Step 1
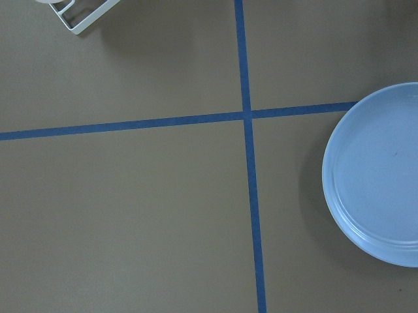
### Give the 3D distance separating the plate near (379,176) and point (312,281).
Measured point to point, the plate near (379,176) and point (312,281) are 14.7 cm apart.

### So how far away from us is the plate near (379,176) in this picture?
The camera depth at the plate near (379,176) is 35.3 cm.

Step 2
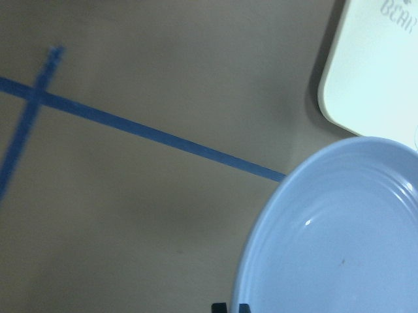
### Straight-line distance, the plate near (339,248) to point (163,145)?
The 3D distance between the plate near (339,248) and point (163,145) comes to 15.1 cm.

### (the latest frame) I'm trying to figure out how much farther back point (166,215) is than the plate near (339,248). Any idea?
Point (166,215) is more remote from the camera than the plate near (339,248) by 5.9 cm.

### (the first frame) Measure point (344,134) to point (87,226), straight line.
The direct distance between point (344,134) and point (87,226) works out to 33.0 cm.

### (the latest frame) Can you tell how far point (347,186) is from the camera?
Point (347,186) appears at a camera distance of 20.2 cm.

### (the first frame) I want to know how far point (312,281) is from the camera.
The estimated depth of point (312,281) from the camera is 36.1 cm.

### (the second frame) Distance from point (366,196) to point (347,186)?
A straight line from point (347,186) to point (366,196) would be 1.8 cm long.

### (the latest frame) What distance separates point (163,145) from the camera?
Relative to the camera, point (163,145) sits at a depth of 25.1 cm.

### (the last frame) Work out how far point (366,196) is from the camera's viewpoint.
Point (366,196) has a depth from the camera of 20.8 cm.

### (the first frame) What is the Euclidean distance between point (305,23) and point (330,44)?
The distance separating point (305,23) and point (330,44) is roughly 3.8 cm.

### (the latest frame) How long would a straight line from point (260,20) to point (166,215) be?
The distance of point (260,20) from point (166,215) is about 19.4 cm.

